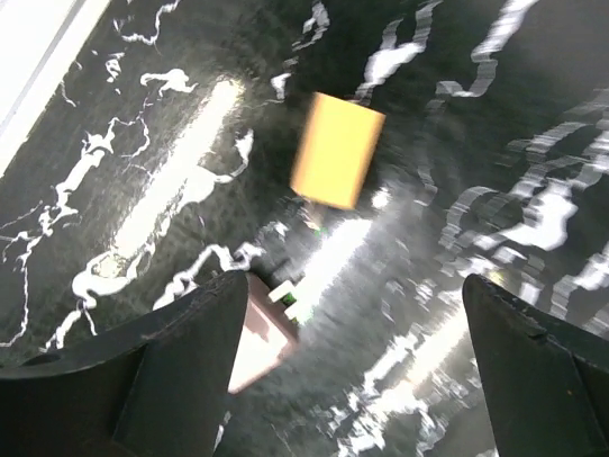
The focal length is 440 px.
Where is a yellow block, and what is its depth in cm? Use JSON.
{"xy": [338, 144], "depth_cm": 17.5}
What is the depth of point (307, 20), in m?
0.199
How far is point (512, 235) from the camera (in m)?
0.248
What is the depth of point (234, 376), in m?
0.218
